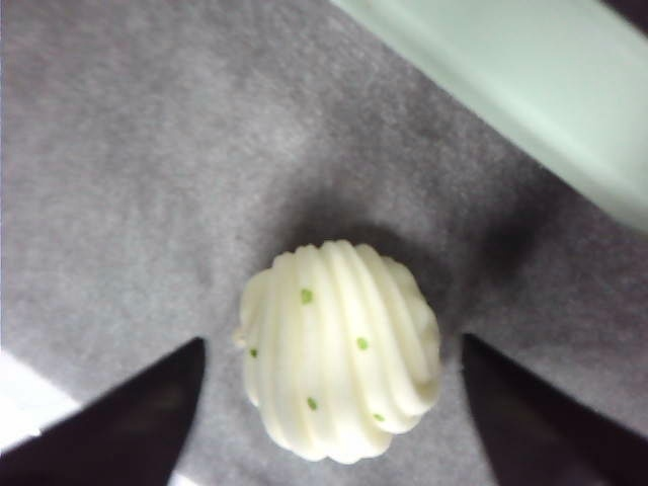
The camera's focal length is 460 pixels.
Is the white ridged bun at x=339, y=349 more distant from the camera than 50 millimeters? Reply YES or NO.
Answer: YES
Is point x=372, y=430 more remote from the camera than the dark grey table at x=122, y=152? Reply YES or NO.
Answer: NO
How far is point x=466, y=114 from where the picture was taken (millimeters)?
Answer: approx. 115 millimeters
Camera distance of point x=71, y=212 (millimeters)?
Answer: approx. 138 millimeters
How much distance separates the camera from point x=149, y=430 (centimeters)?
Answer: approx. 9.2 centimeters
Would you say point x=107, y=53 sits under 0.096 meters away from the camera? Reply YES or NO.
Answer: NO
